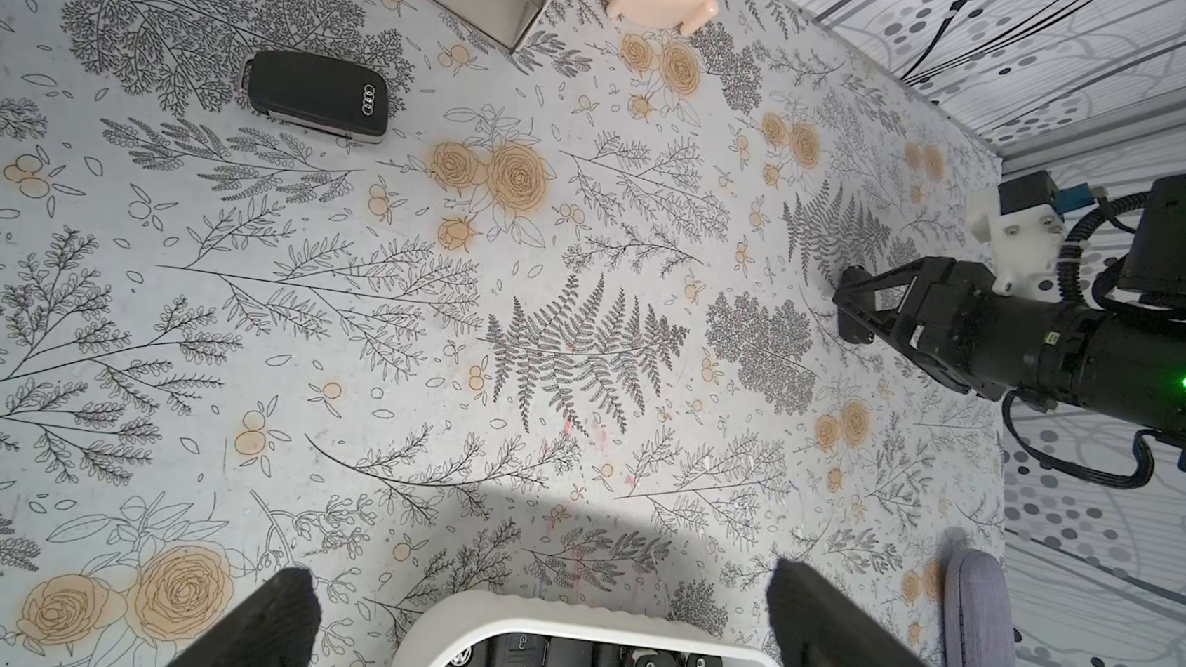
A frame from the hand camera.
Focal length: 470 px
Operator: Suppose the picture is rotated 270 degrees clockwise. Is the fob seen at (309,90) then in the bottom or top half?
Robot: bottom
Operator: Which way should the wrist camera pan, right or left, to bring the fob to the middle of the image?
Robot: left
